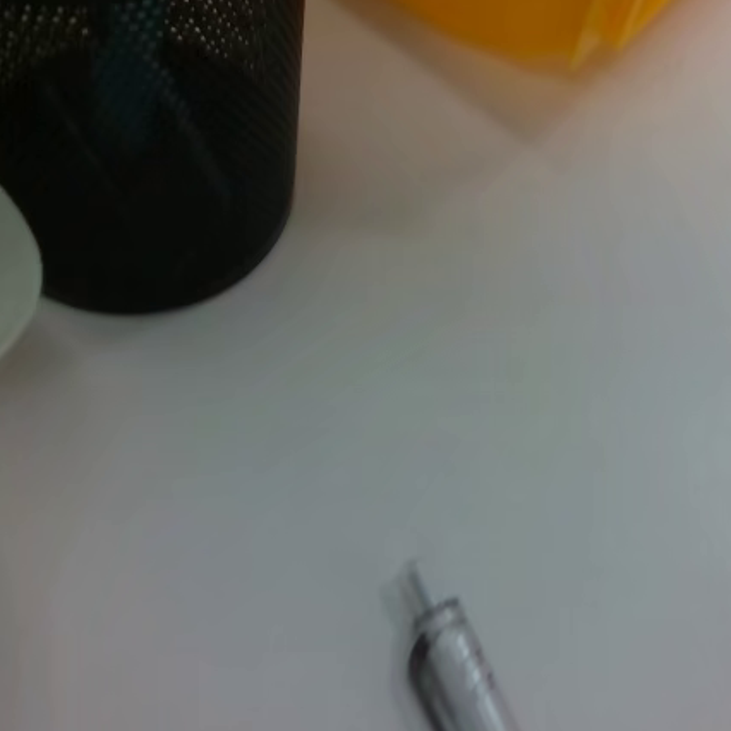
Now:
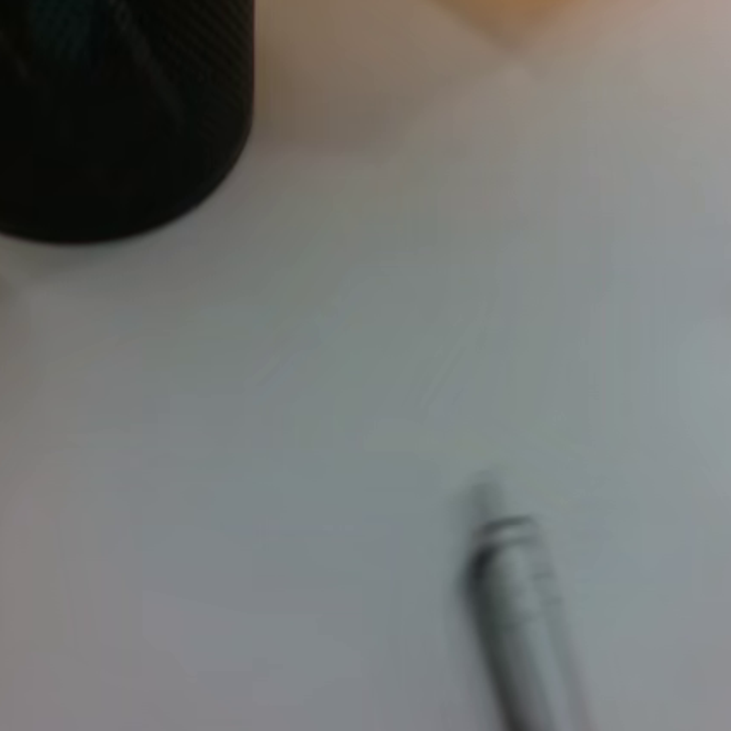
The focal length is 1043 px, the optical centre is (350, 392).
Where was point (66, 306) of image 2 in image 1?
[123, 371]
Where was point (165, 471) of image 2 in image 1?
[212, 522]
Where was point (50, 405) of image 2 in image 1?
[108, 462]
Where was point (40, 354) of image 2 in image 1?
[99, 415]
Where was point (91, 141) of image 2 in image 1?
[150, 222]
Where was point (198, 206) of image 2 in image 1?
[244, 280]
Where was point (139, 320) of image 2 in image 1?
[190, 383]
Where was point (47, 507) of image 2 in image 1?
[104, 555]
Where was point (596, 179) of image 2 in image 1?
[612, 253]
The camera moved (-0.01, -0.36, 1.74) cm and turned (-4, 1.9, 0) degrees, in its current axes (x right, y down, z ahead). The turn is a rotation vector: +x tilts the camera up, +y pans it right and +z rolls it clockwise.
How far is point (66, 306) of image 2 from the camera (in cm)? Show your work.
In image 1: (123, 371)
Lens distortion: small
Without the rotation = (123, 371) rotated by (4, -1.9, 0) degrees = (86, 297)
Parallax in x = 86 - 66 = 20 px
Pixels from centre = 86 - 350 = -264 px
Depth = (focal length * move right - pixels from centre * move ahead) / parallax = (1043 * (-0.01) - (-264) * 1.74) / 20 = (-10.43 - (-459.36)) / 20 = 448.93 / 20 = 22.4 cm
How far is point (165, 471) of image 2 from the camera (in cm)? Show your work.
In image 1: (212, 522)
Lens distortion: small
Without the rotation = (212, 522) rotated by (4, -1.9, 0) degrees = (178, 449)
Parallax in y = 449 - 471 = -22 px
Pixels from centre = 449 - 392 = 57 px
Depth = (focal length * move down - pixels from centre * move ahead) / parallax = (1043 * (-0.36) - 57 * 1.74) / (-22) = (-375.48 - 99.18) / (-22) = -474.66 / (-22) = 21.6 cm
